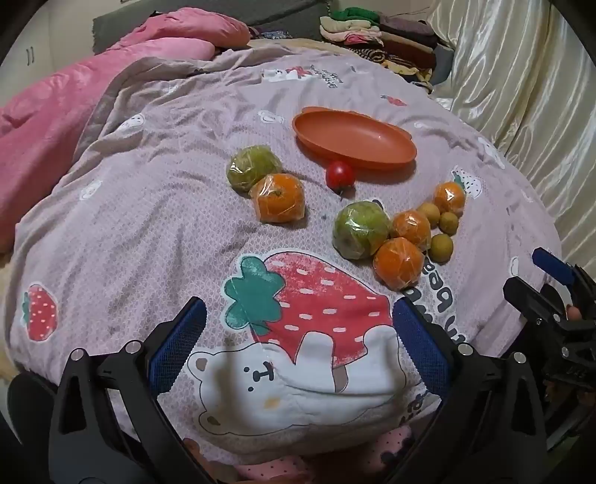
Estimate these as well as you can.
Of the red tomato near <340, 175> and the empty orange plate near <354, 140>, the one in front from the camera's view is the red tomato.
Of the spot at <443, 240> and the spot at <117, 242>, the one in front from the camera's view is the spot at <117, 242>.
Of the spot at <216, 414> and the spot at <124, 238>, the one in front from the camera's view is the spot at <216, 414>.
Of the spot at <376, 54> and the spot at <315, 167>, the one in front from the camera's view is the spot at <315, 167>.
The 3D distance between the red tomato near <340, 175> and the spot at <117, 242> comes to 21.0 cm.
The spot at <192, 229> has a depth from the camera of 17.0 cm.
